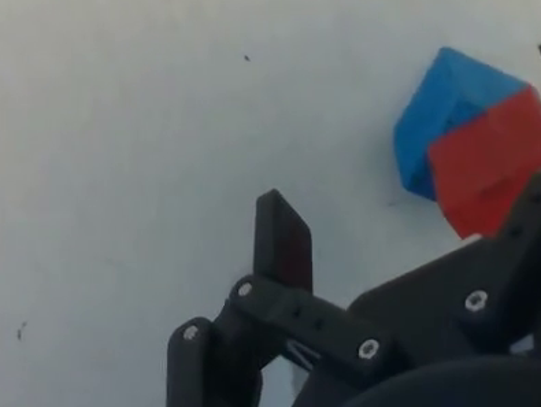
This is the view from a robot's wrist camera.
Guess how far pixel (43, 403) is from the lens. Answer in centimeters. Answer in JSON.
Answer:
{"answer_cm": 51.8}
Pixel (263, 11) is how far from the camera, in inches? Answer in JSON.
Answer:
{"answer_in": 14.6}
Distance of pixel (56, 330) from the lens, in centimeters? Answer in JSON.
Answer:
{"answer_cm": 48.2}
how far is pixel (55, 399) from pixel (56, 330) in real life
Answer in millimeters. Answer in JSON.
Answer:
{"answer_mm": 59}
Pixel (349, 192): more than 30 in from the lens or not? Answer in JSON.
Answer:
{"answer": false}
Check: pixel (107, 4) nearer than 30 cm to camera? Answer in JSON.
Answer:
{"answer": false}
